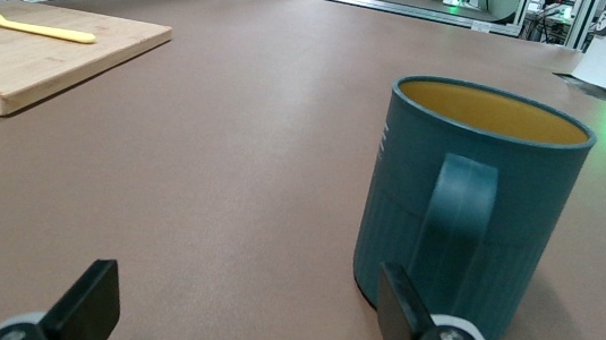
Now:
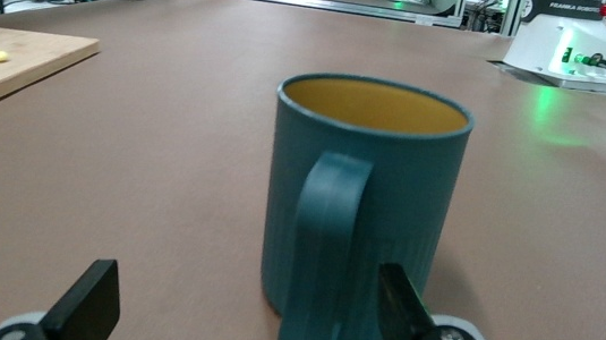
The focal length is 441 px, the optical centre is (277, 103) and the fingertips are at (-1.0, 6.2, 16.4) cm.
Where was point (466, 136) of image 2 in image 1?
[587, 150]
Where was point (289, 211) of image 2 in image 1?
[403, 208]
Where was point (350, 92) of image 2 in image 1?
[456, 96]
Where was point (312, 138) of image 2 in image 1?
[434, 139]
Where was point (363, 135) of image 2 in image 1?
[494, 140]
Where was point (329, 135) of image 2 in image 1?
[453, 137]
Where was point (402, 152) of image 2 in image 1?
[530, 160]
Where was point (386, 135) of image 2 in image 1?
[517, 142]
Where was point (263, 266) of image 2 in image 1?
[358, 260]
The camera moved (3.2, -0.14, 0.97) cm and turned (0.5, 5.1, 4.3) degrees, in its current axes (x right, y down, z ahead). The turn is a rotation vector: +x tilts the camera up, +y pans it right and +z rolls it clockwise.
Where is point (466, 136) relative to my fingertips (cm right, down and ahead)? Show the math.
Same point in image 1: (587, 150)
Lens distortion: small
With the camera's turn undone = (587, 150) rotated by (-0.5, -5.1, -4.3) degrees = (534, 130)
Disparity in x = 534 − 466 = 68 px
Pixels from centre = 534 − 277 = 257 px
Depth = (focal length × move right − pixels from centre × move ahead) / disparity = (441 × 3.2 − 257 × 0.97) / 68 = (1411.2 − 249.29) / 68 = 1161.91 / 68 = 17.1 cm
Right of the camera = (x − centre x) × depth / focal length = (466 − 277) × 17.1 / 441 = 7.3 cm
Down from the camera = (y − centre y) × depth / focal length = (136 − 103) × 17.1 / 441 = 1.3 cm
From the fingertips = (right, down, depth) − fingertips = (7.3, 1.3, 17.1) − (-1.0, 6.2, 16.4) = (8.3, -4.9, 0.7) cm
Would closing now pinch that exact spot? no
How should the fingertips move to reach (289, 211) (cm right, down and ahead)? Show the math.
Same point in image 1: (403, 208)
Lens distortion: small
With the camera's turn undone = (403, 208) rotated by (-0.5, -5.1, -4.3) degrees = (369, 202)
Disparity in x = 369 − 289 = 80 px
Pixels from centre = 369 − 277 = 92 px
Depth = (focal length × move right − pixels from centre × move ahead) / disparity = (441 × 3.2 − 92 × 0.97) / 80 = (1411.2 − 89.24) / 80 = 1321.96 / 80 = 16.5 cm
Right of the camera = (x − centre x) × depth / focal length = (289 − 277) × 16.5 / 441 = 0.4 cm
Down from the camera = (y − centre y) × depth / focal length = (211 − 103) × 16.5 / 441 = 4.0 cm
From the fingertips = (right, down, depth) − fingertips = (0.4, 4.0, 16.5) − (-1.0, 6.2, 16.4) = (1.4, -2.2, 0.1) cm
Would closing now pinch that exact spot? no
